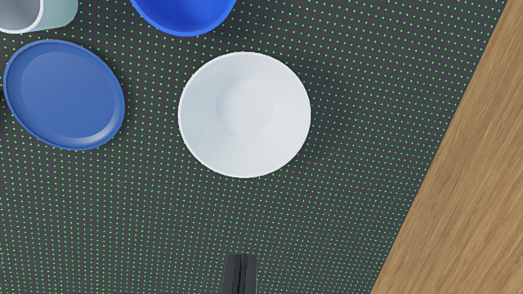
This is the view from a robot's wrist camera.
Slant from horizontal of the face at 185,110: 54 deg
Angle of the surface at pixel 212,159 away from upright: 35 deg
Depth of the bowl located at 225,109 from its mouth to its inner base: 5 centimeters
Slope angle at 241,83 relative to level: 1 deg
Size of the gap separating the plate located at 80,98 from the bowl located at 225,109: 9 centimeters
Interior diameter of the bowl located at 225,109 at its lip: 14 centimeters
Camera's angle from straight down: 25 deg
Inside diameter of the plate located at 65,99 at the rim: 13 centimeters
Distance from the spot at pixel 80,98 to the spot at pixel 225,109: 18 centimeters
